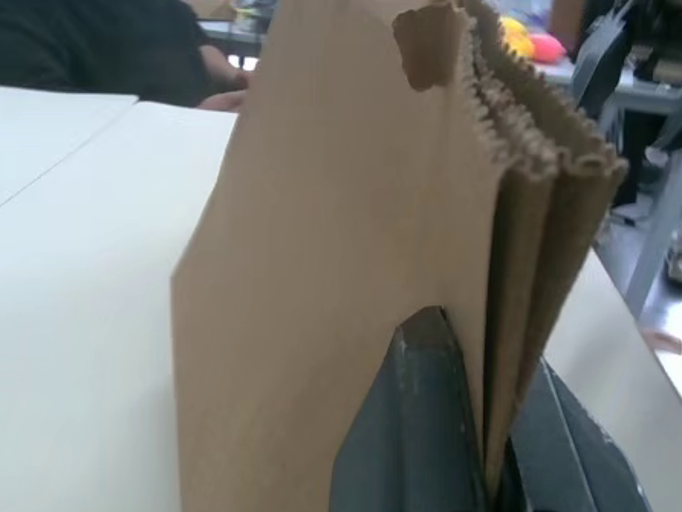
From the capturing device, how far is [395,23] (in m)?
0.09

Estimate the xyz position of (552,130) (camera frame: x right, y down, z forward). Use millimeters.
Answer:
(25, -15, 70)

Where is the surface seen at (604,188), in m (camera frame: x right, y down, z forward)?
(0.027, -0.007, 0.060)

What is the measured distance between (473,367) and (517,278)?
0.040ft

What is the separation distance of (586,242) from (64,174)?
0.47 meters

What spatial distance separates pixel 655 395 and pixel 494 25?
0.26 m

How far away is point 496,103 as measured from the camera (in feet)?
0.25

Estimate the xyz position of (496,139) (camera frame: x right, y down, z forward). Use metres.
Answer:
(0.018, -0.014, 0.070)

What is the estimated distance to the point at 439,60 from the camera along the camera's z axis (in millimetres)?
90

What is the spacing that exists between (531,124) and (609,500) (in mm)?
43

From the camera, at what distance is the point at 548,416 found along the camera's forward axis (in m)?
0.07

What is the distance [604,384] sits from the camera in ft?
0.95

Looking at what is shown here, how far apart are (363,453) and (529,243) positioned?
2.9 centimetres

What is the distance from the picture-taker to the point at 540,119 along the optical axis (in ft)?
0.24

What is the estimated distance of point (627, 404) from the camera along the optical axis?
279 mm

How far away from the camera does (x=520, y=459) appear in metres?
0.06

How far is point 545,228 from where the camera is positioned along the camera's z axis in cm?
6.3
